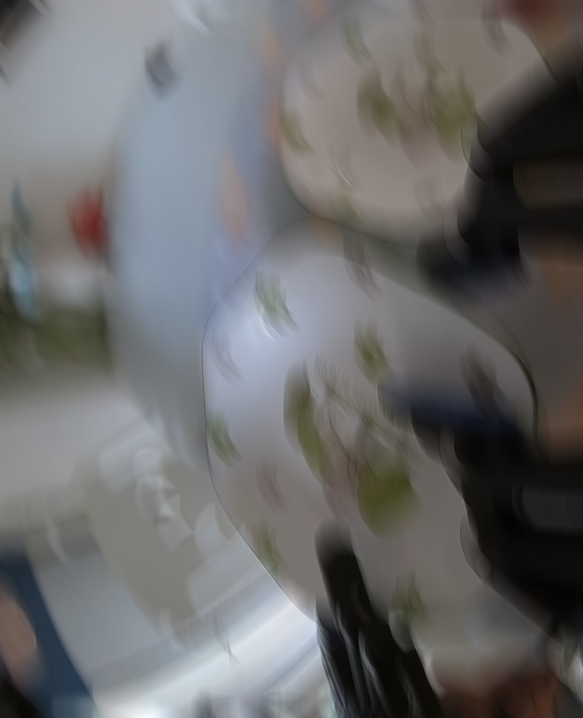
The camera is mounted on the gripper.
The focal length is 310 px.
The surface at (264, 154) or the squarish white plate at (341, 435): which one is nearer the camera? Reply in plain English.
The squarish white plate at (341, 435), I think.

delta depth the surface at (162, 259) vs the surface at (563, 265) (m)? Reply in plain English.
0.269 metres farther.

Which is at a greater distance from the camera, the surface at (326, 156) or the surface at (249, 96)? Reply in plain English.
The surface at (249, 96), it's more distant.

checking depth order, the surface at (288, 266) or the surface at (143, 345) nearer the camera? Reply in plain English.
It looks like the surface at (288, 266) is nearer.

